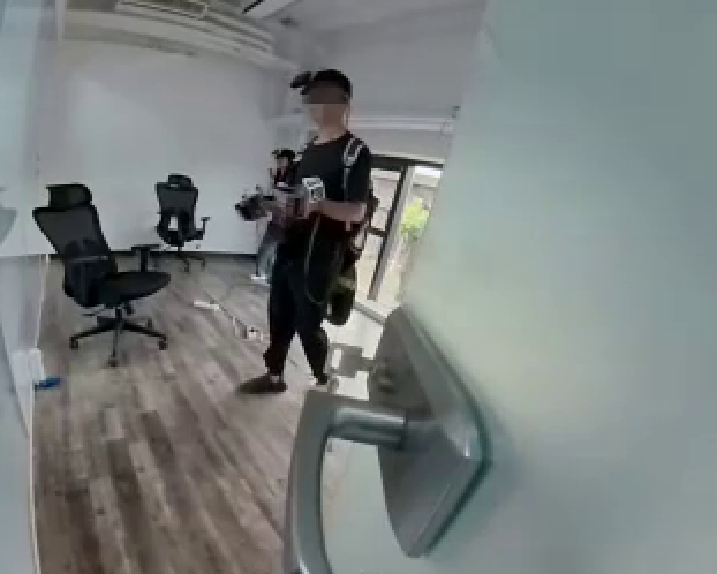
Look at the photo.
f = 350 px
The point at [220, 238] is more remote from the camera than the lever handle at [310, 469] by 4.22 m.
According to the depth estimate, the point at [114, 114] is 3.22 m from the camera.
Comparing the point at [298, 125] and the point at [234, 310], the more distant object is the point at [298, 125].
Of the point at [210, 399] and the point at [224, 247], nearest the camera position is the point at [210, 399].
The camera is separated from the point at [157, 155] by 3.61 m.
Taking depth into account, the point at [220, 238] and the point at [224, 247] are 0.14 m apart.
